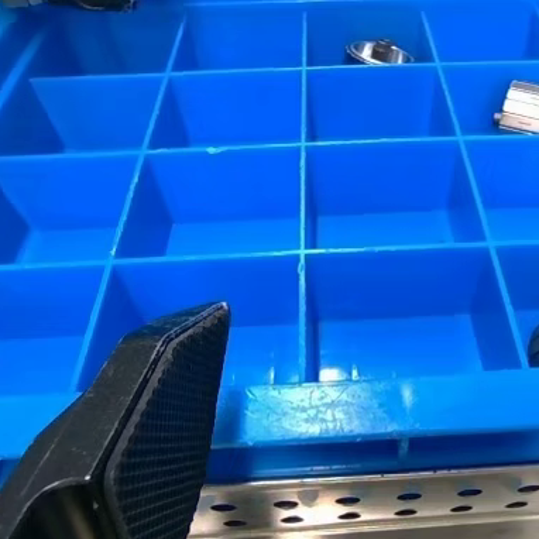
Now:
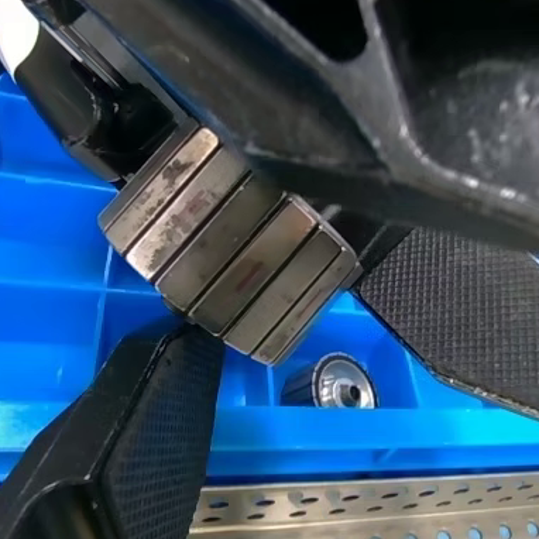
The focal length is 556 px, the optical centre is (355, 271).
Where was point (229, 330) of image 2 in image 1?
moved
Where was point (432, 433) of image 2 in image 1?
out of view
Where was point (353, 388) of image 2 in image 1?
out of view
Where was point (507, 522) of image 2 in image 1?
out of view
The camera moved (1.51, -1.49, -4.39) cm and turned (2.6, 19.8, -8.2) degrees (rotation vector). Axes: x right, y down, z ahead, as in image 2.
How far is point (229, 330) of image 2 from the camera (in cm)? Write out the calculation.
Match in image 1: it moved, so can't triangulate
Depth by eye ≈ 8.4 cm
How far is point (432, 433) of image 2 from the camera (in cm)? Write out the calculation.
Match in image 1: out of view, so can't triangulate
Depth by eye ≈ 18.1 cm
